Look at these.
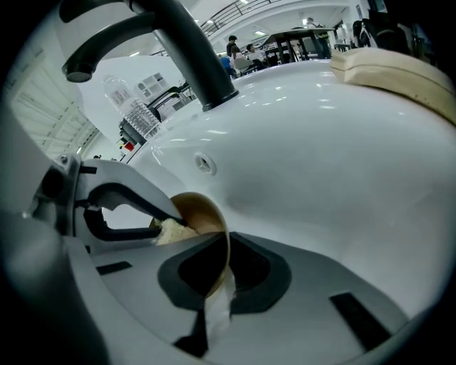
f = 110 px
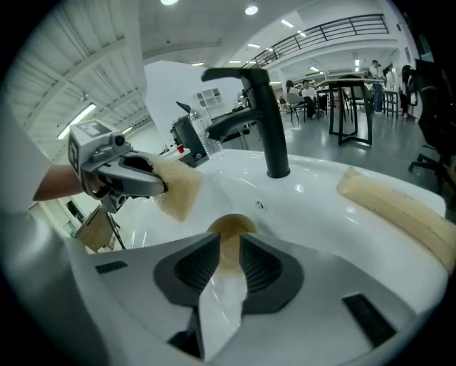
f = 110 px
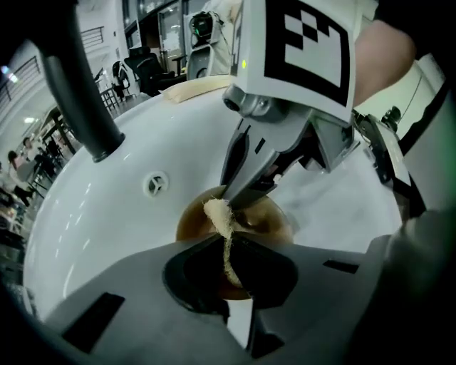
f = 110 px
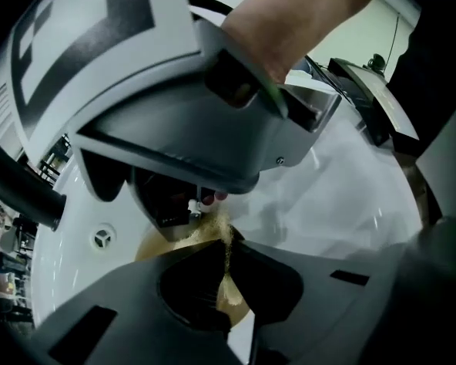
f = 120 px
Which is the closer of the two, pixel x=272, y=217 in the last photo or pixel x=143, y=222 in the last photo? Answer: The nearer to the camera, of pixel x=272, y=217 in the last photo and pixel x=143, y=222 in the last photo, is pixel x=143, y=222 in the last photo.
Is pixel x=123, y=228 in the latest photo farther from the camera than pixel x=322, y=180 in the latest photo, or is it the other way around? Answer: Between pixel x=123, y=228 in the latest photo and pixel x=322, y=180 in the latest photo, the greater distance from the camera belongs to pixel x=322, y=180 in the latest photo.
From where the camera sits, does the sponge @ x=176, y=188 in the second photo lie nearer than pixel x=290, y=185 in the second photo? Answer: Yes.
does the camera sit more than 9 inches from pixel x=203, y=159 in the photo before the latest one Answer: No.
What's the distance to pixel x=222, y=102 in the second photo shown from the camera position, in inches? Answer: The range from the camera to pixel x=222, y=102 in the second photo shown is 146.8 inches.
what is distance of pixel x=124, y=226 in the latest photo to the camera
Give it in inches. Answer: Pixel x=124, y=226 in the latest photo lies at roughly 3.9 inches from the camera.
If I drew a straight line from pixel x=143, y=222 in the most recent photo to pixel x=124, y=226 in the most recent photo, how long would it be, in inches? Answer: Pixel x=143, y=222 in the most recent photo and pixel x=124, y=226 in the most recent photo are 0.9 inches apart.
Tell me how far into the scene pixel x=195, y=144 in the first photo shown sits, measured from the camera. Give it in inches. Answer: The z-distance from the camera to pixel x=195, y=144 in the first photo shown is 4.0 inches.
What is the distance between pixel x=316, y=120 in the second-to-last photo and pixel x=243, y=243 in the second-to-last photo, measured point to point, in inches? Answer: As the crow flies, pixel x=316, y=120 in the second-to-last photo to pixel x=243, y=243 in the second-to-last photo is 3.4 inches.
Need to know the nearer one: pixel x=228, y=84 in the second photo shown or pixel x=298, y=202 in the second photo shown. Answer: Checking pixel x=228, y=84 in the second photo shown against pixel x=298, y=202 in the second photo shown, the one with less depth is pixel x=298, y=202 in the second photo shown.
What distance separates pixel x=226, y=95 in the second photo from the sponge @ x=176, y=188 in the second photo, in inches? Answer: The estimated distance from the sponge @ x=176, y=188 in the second photo to pixel x=226, y=95 in the second photo is 198.0 inches.
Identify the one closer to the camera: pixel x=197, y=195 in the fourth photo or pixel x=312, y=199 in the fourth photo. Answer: Looking at pixel x=197, y=195 in the fourth photo and pixel x=312, y=199 in the fourth photo, what sits nearer the lens is pixel x=197, y=195 in the fourth photo.
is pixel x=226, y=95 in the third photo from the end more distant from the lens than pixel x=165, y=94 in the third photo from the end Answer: Yes.
